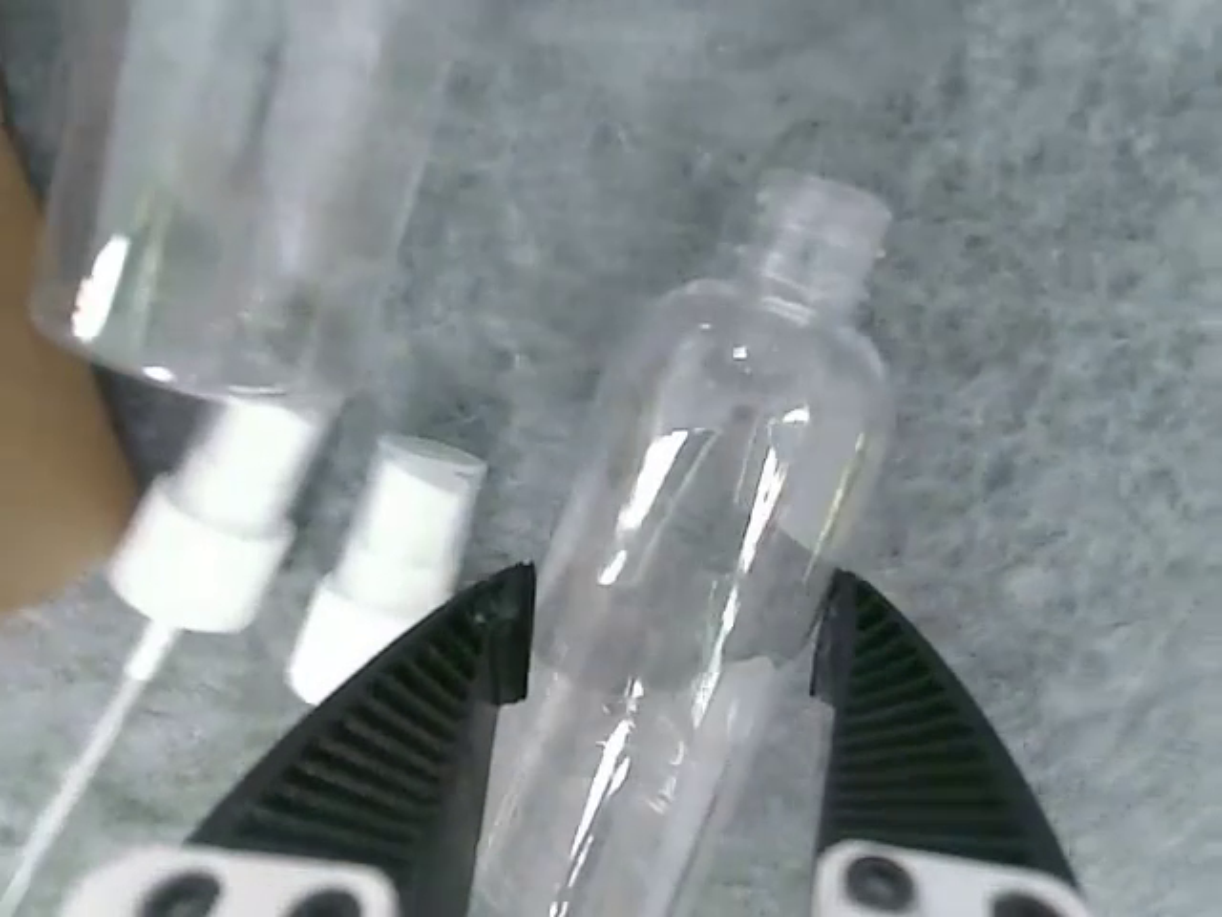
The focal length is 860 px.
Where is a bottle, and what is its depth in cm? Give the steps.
Pixel: (243, 148)
Edges: (57, 160), (407, 210)
Apparent span = √((407 − 57)² + (210 − 160)²) = 354 px
Actual span ≈ 5.3 cm
Distance = focal length × actual span ÷ apparent span = 860 × 5.3 ÷ 354 = 12.9 cm
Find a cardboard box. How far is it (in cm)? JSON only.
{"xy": [65, 476], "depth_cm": 13.7}
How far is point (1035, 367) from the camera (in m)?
0.137
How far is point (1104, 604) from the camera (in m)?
0.148
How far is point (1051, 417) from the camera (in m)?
0.139
